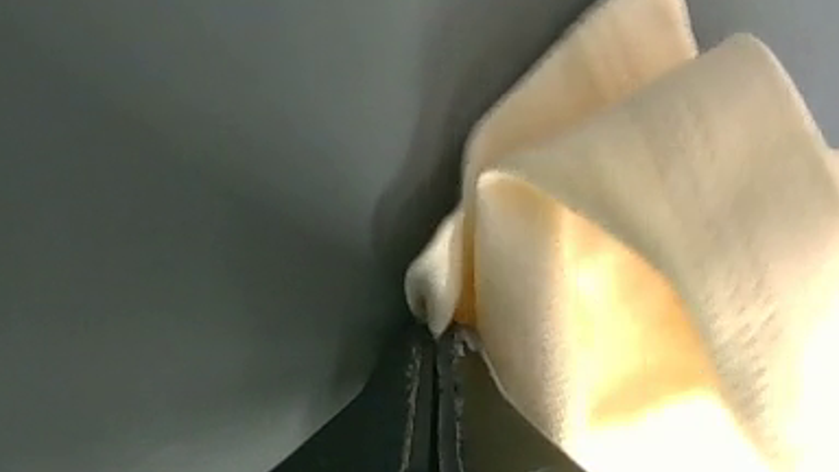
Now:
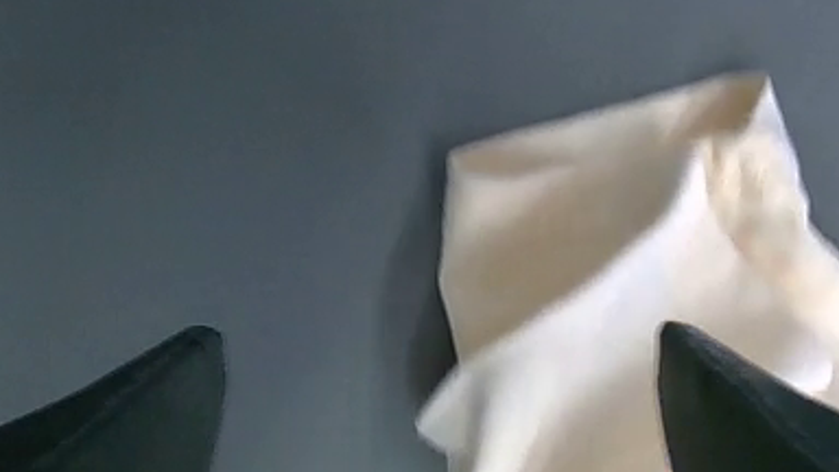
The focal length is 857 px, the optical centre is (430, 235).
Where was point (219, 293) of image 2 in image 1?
out of view
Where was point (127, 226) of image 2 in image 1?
out of view
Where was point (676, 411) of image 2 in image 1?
on the gripper
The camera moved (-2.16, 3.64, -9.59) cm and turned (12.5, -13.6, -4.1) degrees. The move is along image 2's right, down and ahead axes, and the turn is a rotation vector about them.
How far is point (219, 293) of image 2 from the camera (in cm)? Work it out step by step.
Same point in image 1: out of view, so can't triangulate
Estimated depth ≈ 20.2 cm
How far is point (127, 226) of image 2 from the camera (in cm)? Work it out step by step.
Same point in image 1: out of view, so can't triangulate
Estimated depth ≈ 19.2 cm
